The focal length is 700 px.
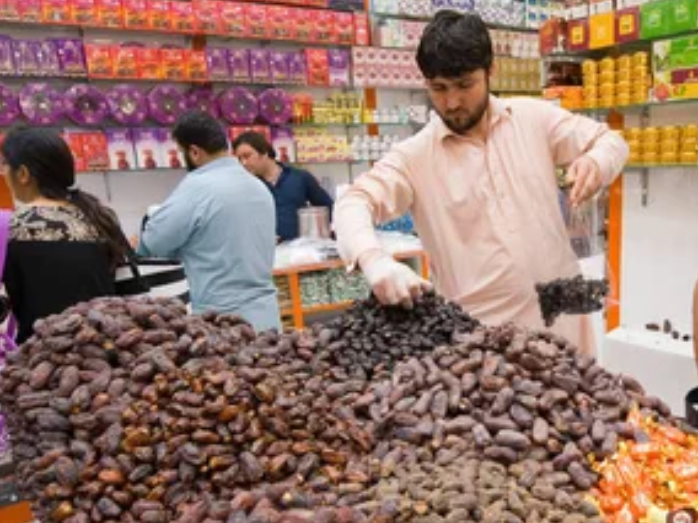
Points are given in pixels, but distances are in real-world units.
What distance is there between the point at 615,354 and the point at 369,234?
186 centimetres

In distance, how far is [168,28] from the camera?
22.0ft

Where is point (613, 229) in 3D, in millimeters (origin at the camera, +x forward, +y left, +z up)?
(4359, -1707, 213)

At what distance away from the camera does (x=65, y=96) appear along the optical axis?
640 centimetres

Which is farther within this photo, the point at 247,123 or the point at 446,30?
the point at 247,123

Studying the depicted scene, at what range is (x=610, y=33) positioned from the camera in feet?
12.6

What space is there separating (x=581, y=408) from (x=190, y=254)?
2240 mm

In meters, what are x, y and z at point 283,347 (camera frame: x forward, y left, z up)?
(1.80, 0.15, -0.22)

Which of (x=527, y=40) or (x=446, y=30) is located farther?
(x=527, y=40)

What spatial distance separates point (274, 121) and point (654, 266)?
4270mm

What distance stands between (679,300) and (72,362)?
11.3ft

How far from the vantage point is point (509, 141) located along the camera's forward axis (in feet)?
7.36

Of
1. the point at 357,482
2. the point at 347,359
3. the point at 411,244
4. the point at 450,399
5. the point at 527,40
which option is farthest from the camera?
the point at 527,40

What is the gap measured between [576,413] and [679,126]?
8.82 ft

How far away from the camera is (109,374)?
1551 millimetres

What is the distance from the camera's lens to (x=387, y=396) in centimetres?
159

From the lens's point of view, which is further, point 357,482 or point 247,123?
point 247,123

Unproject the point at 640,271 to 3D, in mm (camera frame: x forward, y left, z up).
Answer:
(4180, -1828, -51)

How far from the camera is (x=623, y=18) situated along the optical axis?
377 cm

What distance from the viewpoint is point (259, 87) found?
7273 millimetres

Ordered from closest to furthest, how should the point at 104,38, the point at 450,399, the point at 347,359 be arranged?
the point at 450,399 → the point at 347,359 → the point at 104,38

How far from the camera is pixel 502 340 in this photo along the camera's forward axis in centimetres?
167

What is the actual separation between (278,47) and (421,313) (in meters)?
6.00
